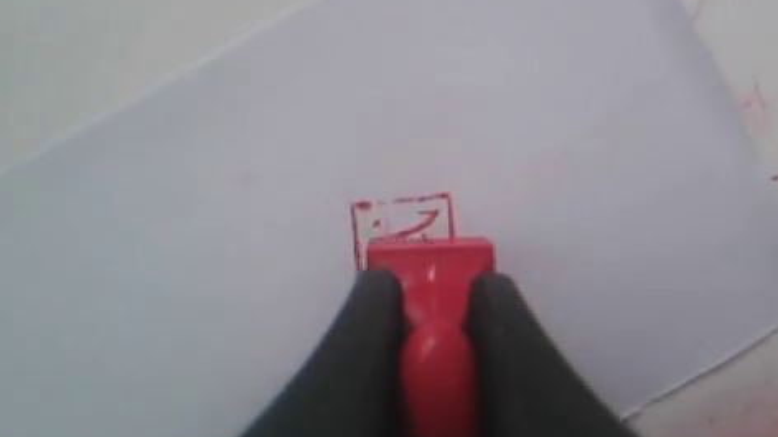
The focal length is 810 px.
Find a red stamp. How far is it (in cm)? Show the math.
Location: (407, 216)
Edge pixels: (354, 235), (453, 226)
Span in the image = sqrt((453 - 354)**2 + (235 - 226)**2) = 99 px
Real span ~ 1.9 cm
Distance from the camera = focal length * real span / span in the image = 810 * 1.9 / 99 = 15.5 cm
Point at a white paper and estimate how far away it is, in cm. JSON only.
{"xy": [129, 291], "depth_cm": 15.2}
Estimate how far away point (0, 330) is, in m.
0.150
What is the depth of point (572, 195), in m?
0.157
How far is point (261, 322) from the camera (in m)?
0.154
